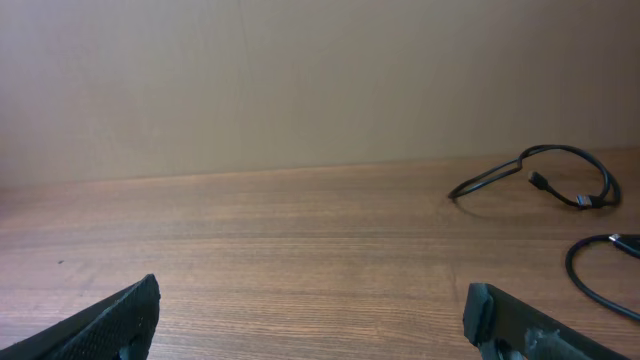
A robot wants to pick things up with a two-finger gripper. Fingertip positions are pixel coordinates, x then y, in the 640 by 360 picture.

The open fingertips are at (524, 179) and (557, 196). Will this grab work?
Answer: No

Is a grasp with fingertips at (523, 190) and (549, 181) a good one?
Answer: Yes

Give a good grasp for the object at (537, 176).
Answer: [[525, 193], [553, 181]]

